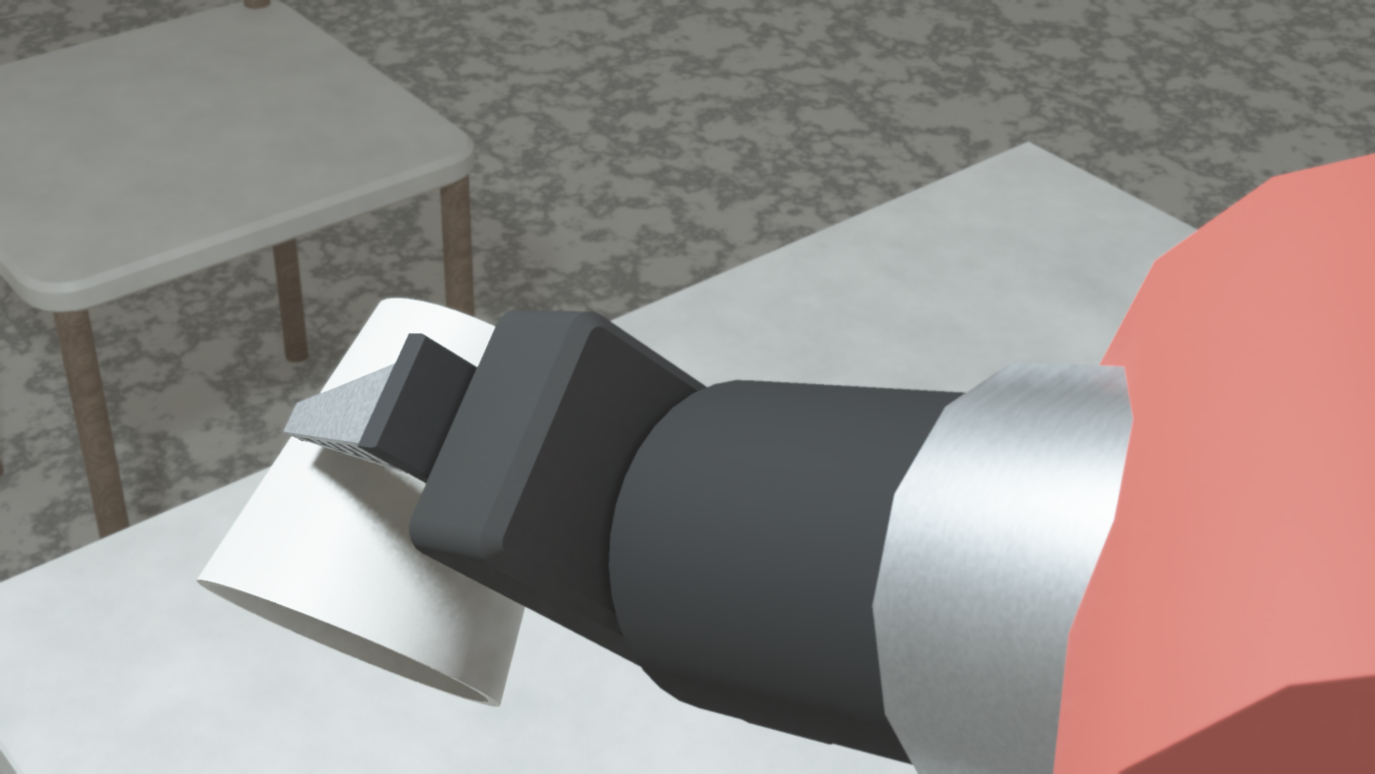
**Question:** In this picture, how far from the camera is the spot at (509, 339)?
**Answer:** ~343 mm

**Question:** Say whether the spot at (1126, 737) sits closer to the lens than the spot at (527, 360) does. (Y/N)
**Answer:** Y

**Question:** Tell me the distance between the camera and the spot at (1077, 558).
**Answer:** ~249 mm

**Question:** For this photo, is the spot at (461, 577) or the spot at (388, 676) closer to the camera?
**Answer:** The spot at (461, 577)

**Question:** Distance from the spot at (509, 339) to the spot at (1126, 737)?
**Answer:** ~171 mm

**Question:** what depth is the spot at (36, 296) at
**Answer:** ~1497 mm

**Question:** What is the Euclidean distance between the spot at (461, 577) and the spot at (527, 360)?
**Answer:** ~89 mm

